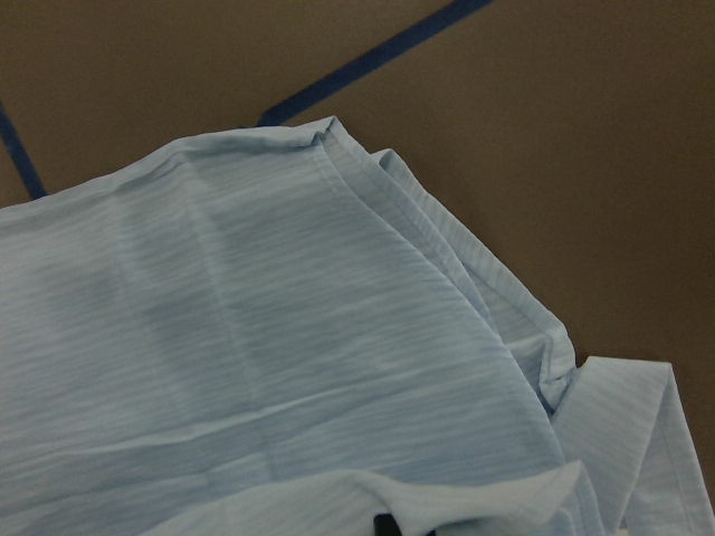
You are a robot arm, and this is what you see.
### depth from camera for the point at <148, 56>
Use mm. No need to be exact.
283mm

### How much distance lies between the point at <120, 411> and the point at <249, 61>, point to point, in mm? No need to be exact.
207mm

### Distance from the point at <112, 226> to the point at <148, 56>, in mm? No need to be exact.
95mm

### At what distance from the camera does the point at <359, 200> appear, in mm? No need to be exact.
266mm

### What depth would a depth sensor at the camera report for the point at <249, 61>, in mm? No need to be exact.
275mm

